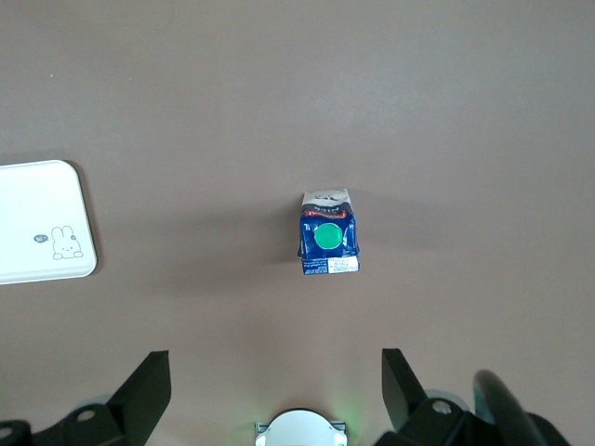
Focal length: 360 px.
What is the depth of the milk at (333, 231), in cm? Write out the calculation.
True size ~ 7.1 cm
Opposite edges: (300, 233), (356, 230)
Size in pixels = sqrt((356 - 300)**2 + (233 - 230)**2) = 56 px
Distance from the camera = focal length * true size / size in pixels = 360 * 7.1 / 56 = 45.6 cm
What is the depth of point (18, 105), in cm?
62.6
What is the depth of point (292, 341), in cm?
70.5
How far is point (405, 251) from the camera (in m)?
0.656
